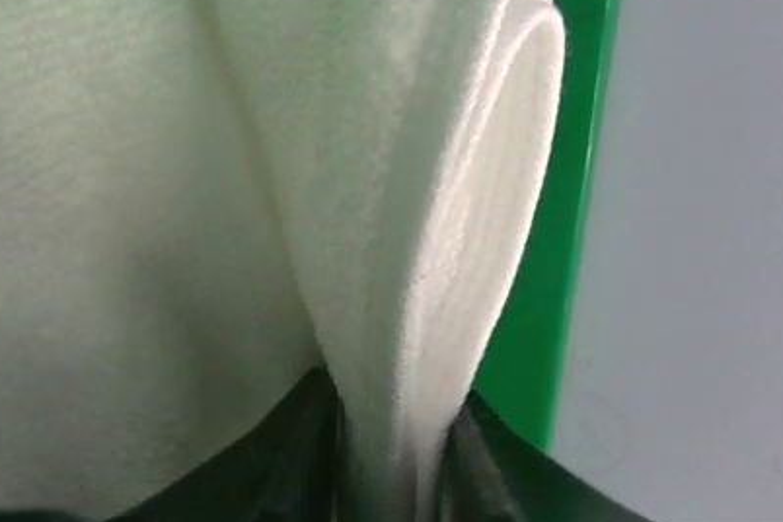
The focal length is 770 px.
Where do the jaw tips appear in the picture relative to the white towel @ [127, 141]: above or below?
The jaw tips appear below the white towel @ [127, 141] in the picture.
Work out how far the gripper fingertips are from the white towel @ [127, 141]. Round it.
From the fingertips, the distance to the white towel @ [127, 141] comes to 3 inches.
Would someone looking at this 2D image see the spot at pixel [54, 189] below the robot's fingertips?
No.
